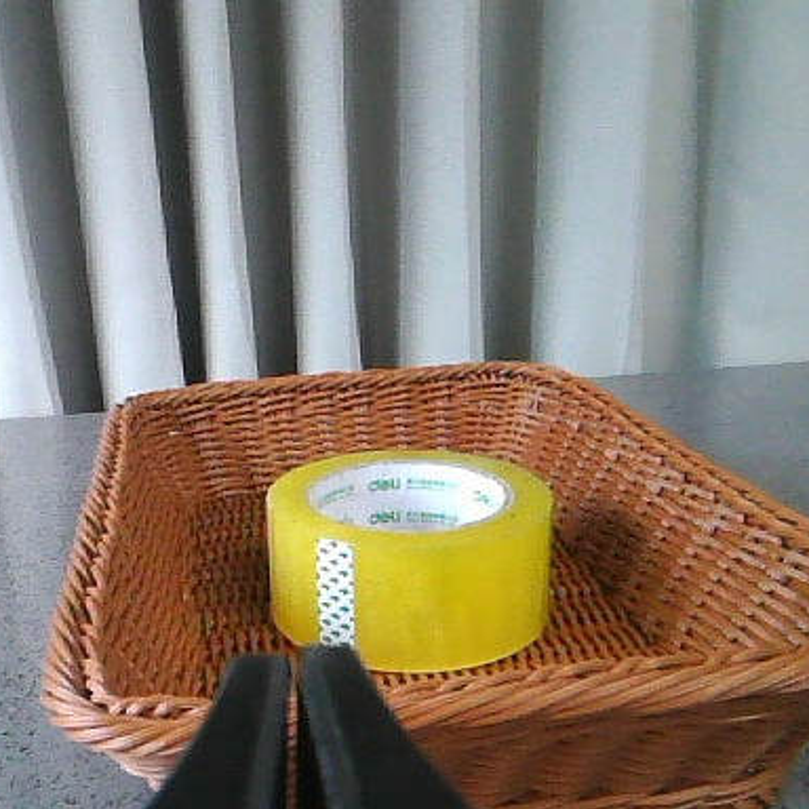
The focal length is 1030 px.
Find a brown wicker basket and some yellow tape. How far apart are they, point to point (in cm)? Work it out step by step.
Brown wicker basket: pixel (163, 719), depth ≈ 24.2 cm
Yellow tape: pixel (409, 557), depth ≈ 34.9 cm
Gap across the image ≈ 7.3 cm
Depth gap = 34.9 - 24.2 = 10.7 cm
Total distance = √(gap across the image² + depth gap²) = √(7.3² + 10.7²) = 13.0 cm
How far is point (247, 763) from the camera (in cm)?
8.8
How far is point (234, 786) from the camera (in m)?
0.084
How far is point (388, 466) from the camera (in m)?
0.432
